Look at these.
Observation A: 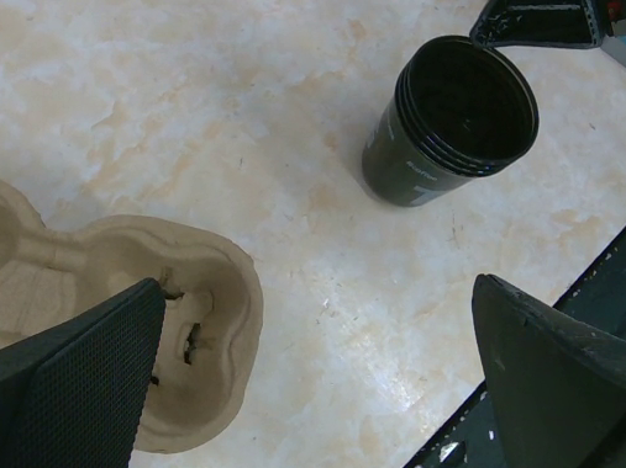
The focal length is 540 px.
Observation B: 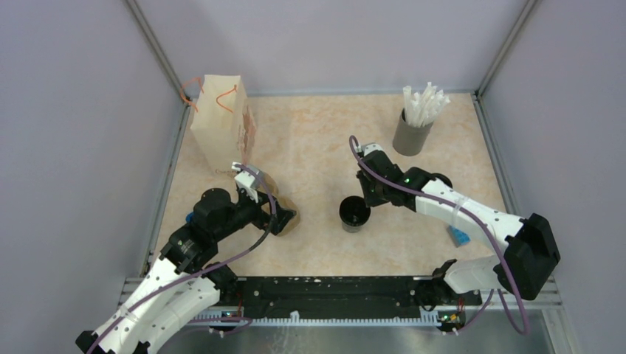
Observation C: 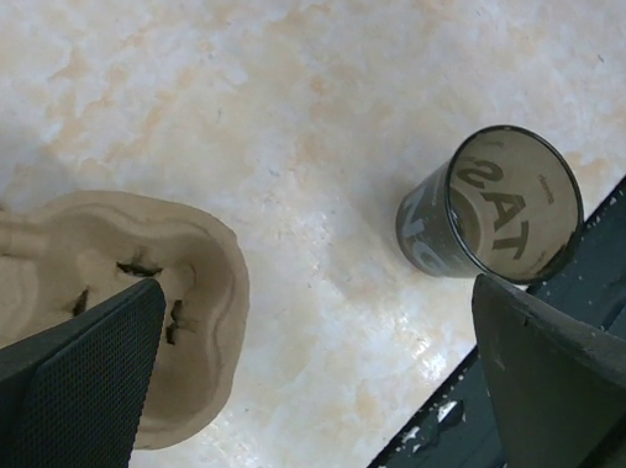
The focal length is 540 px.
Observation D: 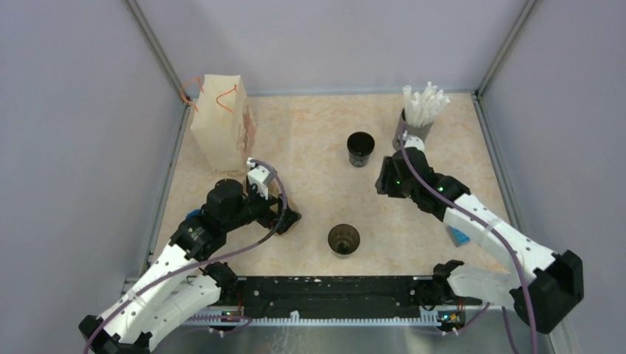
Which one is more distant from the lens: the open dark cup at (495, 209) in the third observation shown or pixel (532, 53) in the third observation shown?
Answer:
pixel (532, 53) in the third observation shown
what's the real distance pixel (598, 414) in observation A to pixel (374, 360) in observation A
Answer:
11.4 in
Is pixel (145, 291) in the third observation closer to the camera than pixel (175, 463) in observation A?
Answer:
yep
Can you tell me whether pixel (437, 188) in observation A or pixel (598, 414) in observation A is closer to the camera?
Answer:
pixel (598, 414) in observation A
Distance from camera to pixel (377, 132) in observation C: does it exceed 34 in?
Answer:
nope
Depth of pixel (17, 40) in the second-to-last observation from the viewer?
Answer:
12.4 in
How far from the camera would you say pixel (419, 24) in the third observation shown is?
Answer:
15.8 in
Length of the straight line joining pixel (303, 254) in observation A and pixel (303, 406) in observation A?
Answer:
4.0 in
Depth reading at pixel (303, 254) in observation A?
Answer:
14.8 in
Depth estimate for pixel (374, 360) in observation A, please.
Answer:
14.5 in
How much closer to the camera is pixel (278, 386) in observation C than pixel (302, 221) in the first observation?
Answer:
2.2 in
